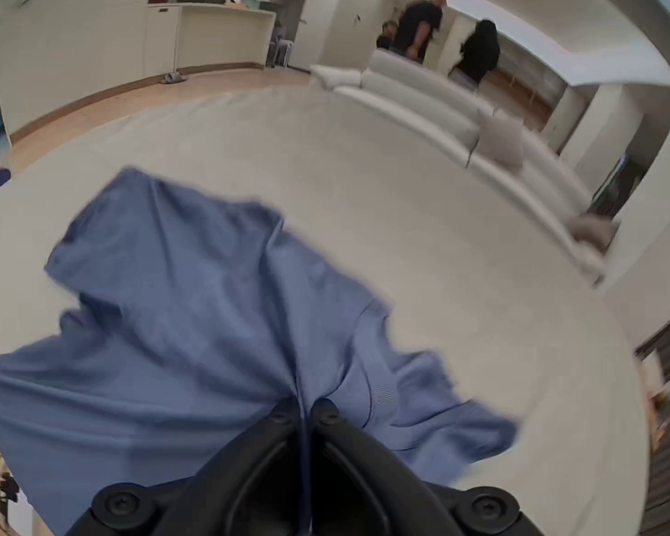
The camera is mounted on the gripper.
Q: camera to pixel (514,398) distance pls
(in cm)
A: around 23.1 centimeters
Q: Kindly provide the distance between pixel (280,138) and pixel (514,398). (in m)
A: around 0.534 meters
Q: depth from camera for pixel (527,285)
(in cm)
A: around 40.7 centimeters
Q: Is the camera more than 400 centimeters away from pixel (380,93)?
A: no
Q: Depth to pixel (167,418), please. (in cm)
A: around 10.5 centimeters
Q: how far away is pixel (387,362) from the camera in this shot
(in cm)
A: around 17.6 centimeters
